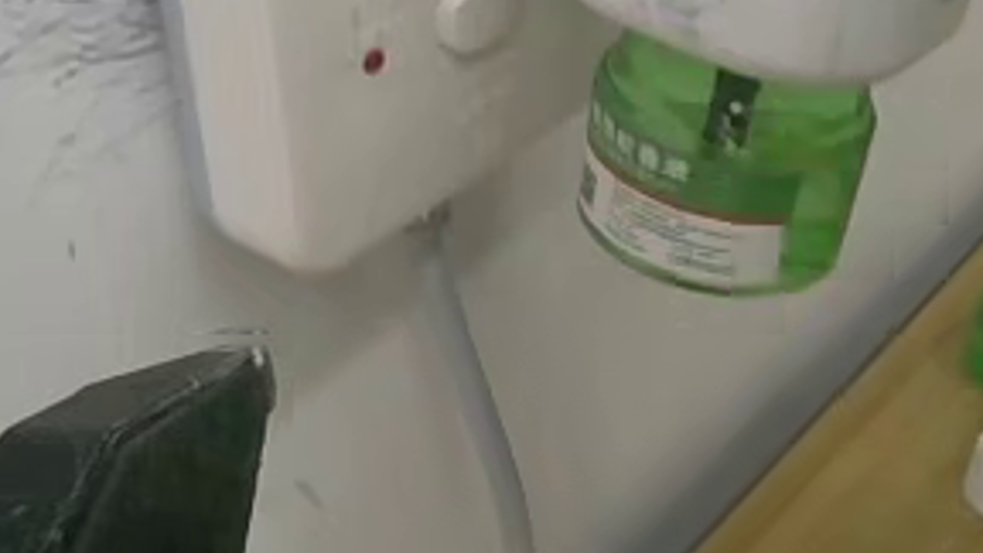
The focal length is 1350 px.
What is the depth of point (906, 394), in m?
0.401
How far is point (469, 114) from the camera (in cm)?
20.1
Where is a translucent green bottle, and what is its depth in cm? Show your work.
Location: (725, 179)
Opposite edges: (587, 143), (852, 208)
Span in pixels = sqrt((852 - 587)**2 + (208 - 143)**2) = 273 px
Real span ~ 3.7 cm
Distance = focal length * real span / span in pixels = 1350 * 3.7 / 273 = 18.3 cm
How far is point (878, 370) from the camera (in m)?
0.410
